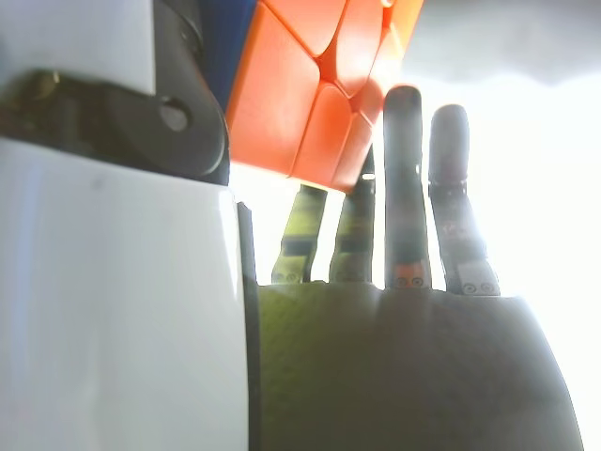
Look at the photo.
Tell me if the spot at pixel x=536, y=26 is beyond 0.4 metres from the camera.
nope
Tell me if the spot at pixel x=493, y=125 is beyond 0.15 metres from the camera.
yep
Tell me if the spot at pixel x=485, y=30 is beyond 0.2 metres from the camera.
yep
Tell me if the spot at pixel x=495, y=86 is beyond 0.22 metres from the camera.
yep
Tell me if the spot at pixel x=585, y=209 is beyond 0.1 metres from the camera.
yep
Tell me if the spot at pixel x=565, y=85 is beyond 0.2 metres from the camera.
yep
